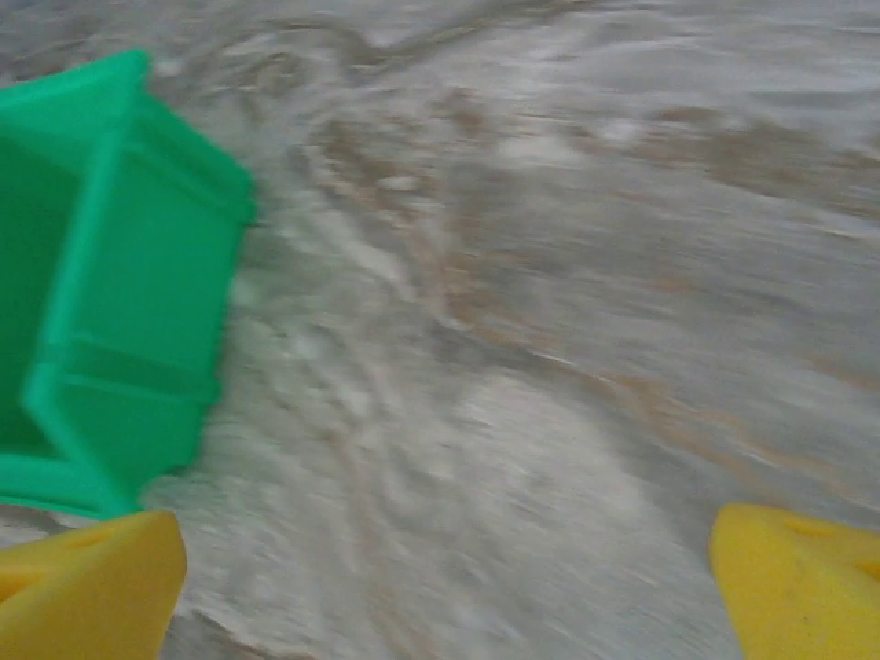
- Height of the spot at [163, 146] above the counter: 58 mm
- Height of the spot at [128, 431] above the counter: 40 mm
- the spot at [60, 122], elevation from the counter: 66 mm
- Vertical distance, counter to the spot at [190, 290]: 25 mm
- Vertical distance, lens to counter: 186 mm
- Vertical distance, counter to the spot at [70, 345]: 73 mm
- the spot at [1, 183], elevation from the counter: 54 mm
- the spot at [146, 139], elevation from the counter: 66 mm
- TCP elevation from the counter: 94 mm
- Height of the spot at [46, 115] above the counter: 71 mm
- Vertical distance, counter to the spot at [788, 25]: 0 mm
